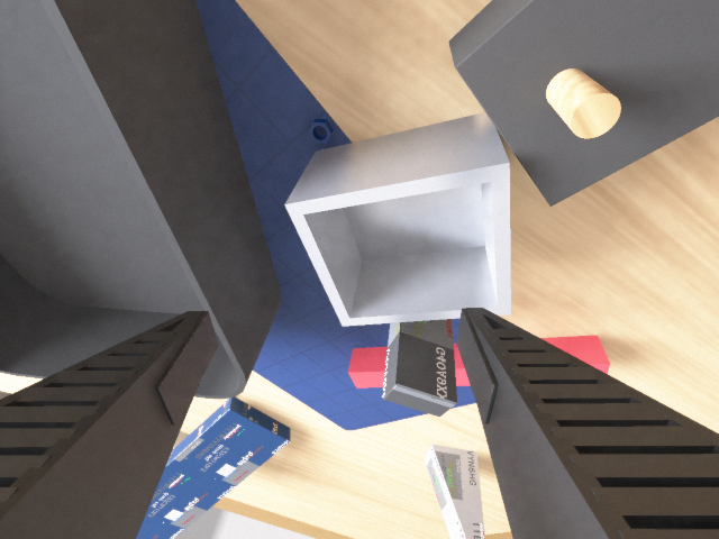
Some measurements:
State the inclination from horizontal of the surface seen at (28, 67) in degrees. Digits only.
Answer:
0
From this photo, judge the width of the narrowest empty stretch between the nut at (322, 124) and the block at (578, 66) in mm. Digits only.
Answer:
60
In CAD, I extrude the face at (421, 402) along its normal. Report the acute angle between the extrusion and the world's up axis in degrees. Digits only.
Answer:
0
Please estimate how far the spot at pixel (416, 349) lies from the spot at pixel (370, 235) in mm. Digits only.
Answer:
67
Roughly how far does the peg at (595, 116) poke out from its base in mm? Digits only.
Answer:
25
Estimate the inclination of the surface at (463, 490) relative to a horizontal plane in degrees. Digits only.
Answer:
90
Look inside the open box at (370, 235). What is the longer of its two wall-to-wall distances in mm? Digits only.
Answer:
71
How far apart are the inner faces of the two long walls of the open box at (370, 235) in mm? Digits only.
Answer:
63
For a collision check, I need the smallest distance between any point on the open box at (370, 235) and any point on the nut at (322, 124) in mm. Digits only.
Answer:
4
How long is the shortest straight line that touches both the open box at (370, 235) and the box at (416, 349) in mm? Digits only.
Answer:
10
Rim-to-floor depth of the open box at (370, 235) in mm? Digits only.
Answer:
45
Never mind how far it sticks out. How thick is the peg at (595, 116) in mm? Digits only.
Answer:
11
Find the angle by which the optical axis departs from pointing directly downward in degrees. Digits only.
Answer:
43
